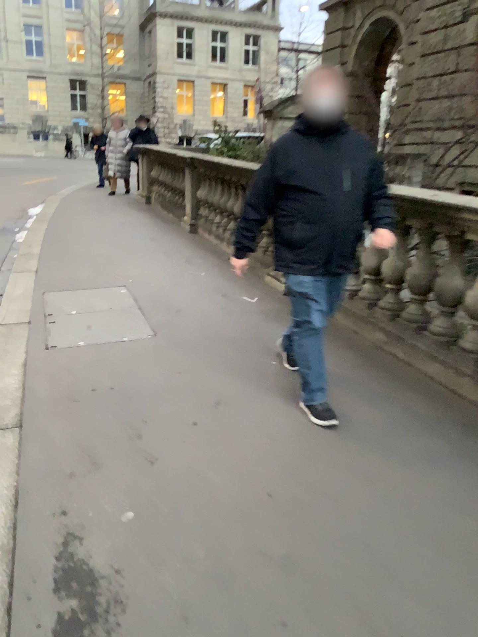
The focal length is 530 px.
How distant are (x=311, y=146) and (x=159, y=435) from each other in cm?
158

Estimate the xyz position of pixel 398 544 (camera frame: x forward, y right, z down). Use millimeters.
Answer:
(1876, 572, 833)

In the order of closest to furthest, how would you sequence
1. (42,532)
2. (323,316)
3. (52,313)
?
(42,532) → (323,316) → (52,313)

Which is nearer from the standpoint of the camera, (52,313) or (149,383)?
(149,383)

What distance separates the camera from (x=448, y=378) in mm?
2998

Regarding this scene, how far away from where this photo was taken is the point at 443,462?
7.68ft

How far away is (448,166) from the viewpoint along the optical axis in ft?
13.7

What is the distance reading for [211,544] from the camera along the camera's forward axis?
73.1 inches

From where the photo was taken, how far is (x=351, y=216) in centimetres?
261

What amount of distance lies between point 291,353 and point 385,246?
47.6 inches

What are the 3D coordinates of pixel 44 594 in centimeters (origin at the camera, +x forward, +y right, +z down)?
(165, -61, 89)

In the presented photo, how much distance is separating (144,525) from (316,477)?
0.74 metres

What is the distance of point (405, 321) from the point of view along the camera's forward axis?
343 centimetres

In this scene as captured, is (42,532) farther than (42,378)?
No

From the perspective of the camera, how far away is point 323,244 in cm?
261

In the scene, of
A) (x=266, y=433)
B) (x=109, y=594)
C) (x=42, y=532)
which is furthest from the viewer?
(x=266, y=433)

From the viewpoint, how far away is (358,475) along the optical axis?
7.39 ft

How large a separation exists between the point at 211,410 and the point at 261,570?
1.06 meters

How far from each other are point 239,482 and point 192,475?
0.20m

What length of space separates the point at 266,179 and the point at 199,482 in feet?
4.89

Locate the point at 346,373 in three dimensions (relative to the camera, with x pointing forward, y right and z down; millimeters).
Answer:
(3227, 663, 379)

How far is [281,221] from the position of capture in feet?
8.69

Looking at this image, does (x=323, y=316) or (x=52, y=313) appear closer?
(x=323, y=316)
